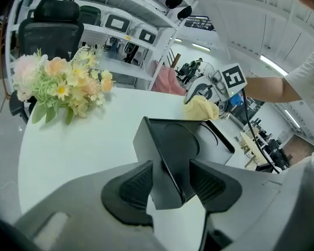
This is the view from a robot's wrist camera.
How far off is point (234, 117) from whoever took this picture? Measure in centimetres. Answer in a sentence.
Relative to the camera, point (234, 117) sits at a depth of 456.2 cm.
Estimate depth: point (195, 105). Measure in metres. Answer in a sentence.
Seen from the camera, point (195, 105) lies at a depth of 0.244 m.
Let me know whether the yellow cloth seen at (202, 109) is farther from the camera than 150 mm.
Yes.
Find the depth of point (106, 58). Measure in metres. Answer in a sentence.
Along the camera's viewing axis, point (106, 58) is 1.150 m out.
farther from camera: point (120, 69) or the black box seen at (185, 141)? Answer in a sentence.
Looking at point (120, 69) and the black box seen at (185, 141), the one further back is point (120, 69).
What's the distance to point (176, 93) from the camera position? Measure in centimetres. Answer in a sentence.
The depth of point (176, 93) is 181.7 cm.
